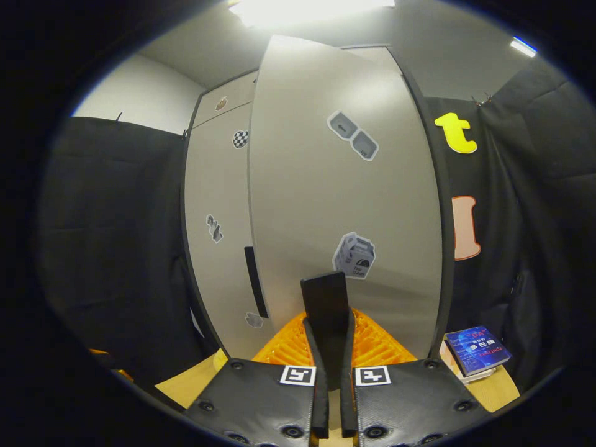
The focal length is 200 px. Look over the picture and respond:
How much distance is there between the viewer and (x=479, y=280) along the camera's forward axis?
0.61 m

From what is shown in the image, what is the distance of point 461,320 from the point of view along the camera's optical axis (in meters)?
0.64

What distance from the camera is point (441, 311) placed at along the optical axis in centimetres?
22.0

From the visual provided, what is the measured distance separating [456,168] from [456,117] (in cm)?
34.5

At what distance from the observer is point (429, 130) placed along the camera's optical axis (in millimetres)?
212

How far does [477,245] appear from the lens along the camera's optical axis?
0.62 metres

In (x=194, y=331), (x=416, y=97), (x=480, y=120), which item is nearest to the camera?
(x=416, y=97)

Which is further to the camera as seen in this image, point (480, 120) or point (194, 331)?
point (194, 331)

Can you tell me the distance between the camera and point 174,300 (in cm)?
96.9

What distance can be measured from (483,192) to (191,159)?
109.2cm

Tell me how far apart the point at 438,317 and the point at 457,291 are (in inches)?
27.39

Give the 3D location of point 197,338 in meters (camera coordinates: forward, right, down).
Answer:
(0.932, -0.673, 0.785)

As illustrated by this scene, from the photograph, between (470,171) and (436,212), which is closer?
(436,212)

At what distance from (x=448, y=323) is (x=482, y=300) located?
8.84 inches

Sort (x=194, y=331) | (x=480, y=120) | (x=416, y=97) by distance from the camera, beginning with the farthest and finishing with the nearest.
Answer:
(x=194, y=331) > (x=480, y=120) > (x=416, y=97)

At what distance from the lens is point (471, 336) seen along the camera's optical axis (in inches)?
15.45

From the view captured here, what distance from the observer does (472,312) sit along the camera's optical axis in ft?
2.03

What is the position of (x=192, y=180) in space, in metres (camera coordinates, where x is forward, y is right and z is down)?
(0.376, -0.229, -0.103)

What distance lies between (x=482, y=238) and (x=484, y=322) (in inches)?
21.15

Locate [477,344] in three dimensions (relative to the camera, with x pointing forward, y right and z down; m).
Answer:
(0.331, 0.565, 0.471)

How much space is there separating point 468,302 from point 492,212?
52.3 centimetres

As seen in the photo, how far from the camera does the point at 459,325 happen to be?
0.64 meters

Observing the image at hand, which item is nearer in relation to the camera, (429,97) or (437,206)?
(437,206)
